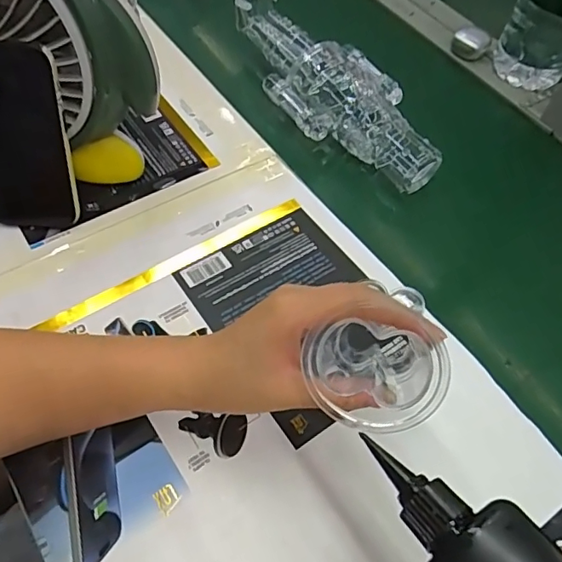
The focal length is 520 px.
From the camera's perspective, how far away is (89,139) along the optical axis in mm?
462

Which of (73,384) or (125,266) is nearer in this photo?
(73,384)

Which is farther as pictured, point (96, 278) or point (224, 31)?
point (224, 31)

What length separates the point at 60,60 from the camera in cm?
39.3

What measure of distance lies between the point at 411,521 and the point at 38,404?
229 millimetres

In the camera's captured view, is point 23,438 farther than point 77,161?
No

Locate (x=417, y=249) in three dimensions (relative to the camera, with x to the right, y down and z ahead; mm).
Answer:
(243, -57, 928)

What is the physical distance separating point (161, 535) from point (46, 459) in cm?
9.8

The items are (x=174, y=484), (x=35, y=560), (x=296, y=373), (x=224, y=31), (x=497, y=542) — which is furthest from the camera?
(x=224, y=31)

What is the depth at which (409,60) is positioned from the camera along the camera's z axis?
29.10 inches

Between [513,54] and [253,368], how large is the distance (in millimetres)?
590

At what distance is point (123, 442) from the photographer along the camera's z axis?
366 millimetres

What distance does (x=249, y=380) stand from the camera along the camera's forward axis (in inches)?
11.40

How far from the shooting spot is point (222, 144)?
21.33 inches

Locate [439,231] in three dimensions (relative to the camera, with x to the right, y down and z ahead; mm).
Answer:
(274, -86, 899)

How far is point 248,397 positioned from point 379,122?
0.33 m

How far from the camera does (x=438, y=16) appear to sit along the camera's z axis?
71.8 cm

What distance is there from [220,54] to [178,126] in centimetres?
43.5

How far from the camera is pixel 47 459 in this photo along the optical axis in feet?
1.17

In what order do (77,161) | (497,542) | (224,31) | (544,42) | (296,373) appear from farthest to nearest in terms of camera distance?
1. (224,31)
2. (544,42)
3. (77,161)
4. (296,373)
5. (497,542)

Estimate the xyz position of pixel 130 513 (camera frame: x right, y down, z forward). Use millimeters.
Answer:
(-101, 156, 343)

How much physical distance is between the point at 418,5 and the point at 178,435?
0.67 meters

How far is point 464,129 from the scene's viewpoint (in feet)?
2.54
